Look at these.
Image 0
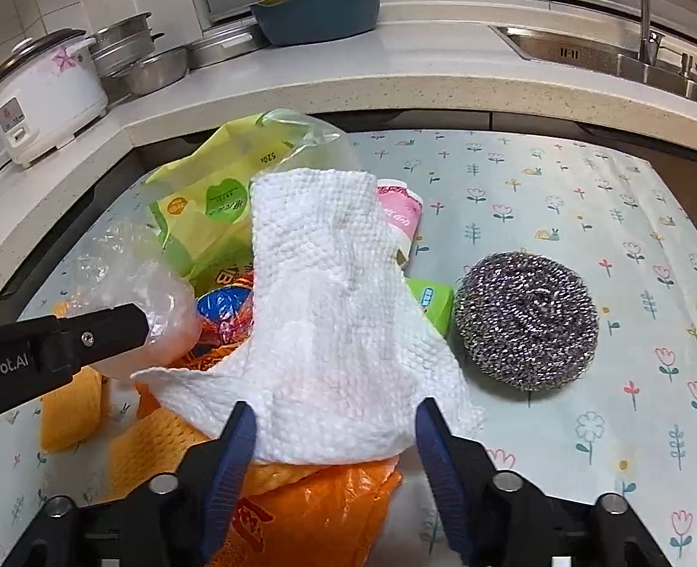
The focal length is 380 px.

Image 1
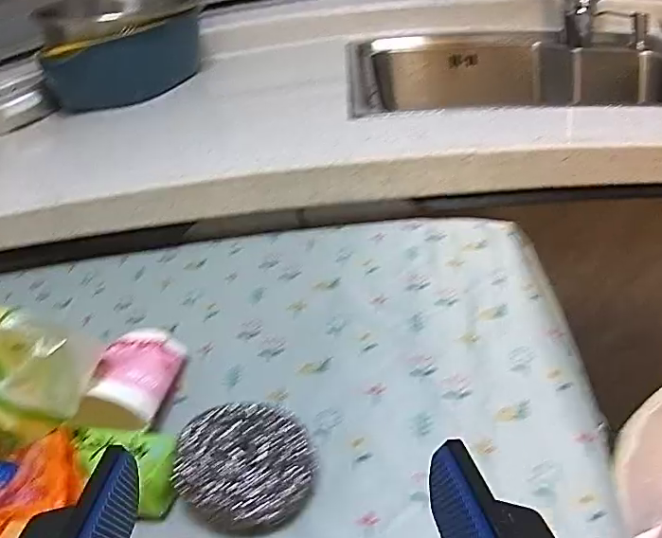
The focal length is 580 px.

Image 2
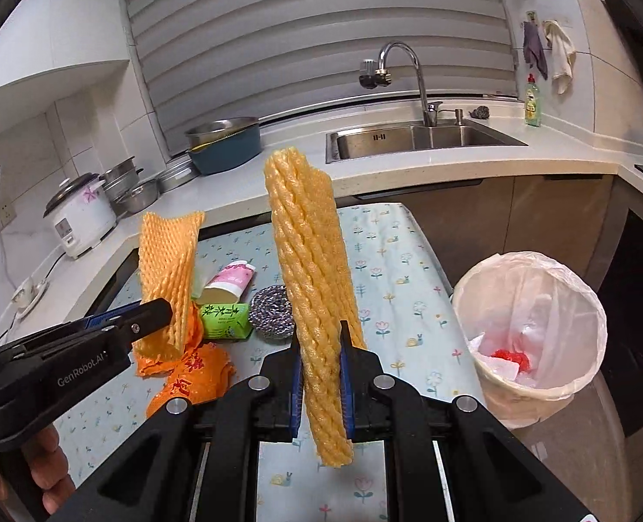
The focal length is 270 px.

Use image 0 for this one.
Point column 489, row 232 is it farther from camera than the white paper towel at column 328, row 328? yes
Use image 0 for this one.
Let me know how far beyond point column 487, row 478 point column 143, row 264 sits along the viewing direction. approx. 7.1 cm
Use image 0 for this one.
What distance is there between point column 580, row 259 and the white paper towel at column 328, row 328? approx. 19.1 cm
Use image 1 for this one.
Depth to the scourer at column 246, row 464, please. approx. 29.0 cm
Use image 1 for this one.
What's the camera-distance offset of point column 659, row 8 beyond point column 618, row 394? approx. 21.8 cm
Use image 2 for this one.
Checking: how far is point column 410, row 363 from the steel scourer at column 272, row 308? approx. 16.6 cm
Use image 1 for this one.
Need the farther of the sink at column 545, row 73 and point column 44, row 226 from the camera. the sink at column 545, row 73
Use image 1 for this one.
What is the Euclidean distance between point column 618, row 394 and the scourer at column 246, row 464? approx. 58.9 cm
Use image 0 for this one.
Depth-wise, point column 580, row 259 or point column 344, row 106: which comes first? point column 580, row 259
